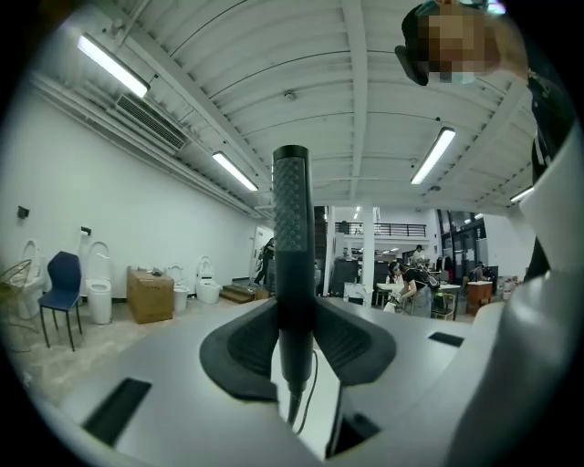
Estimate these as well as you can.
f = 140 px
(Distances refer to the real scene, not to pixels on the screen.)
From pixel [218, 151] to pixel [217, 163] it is 87.6 cm.
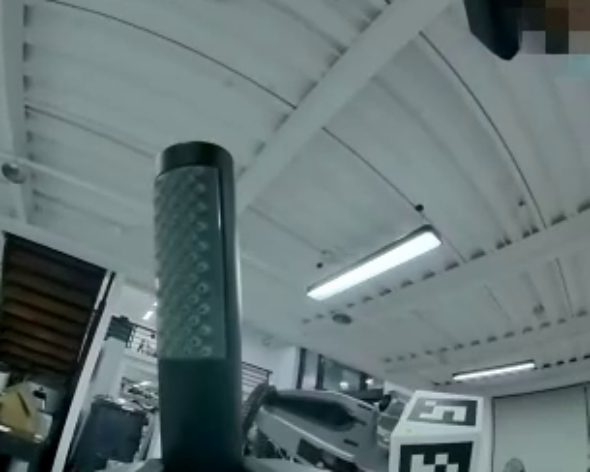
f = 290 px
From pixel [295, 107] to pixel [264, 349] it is 440.9 cm.
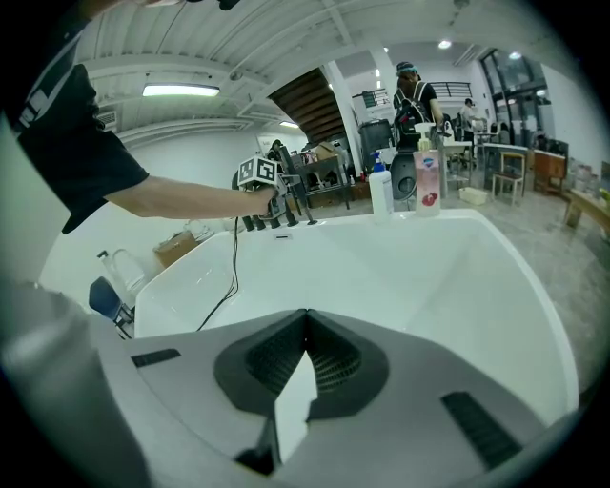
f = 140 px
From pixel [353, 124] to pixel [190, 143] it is 338.9 cm.
